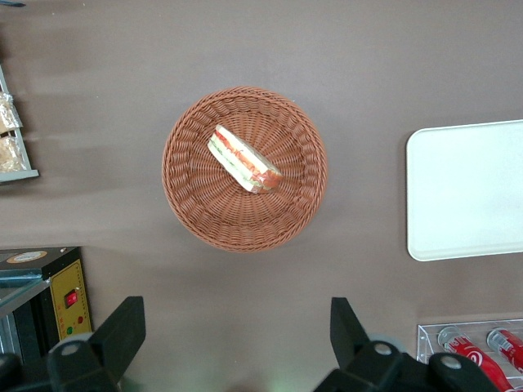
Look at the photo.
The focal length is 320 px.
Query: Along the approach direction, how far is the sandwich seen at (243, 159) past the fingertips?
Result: 0.359 metres
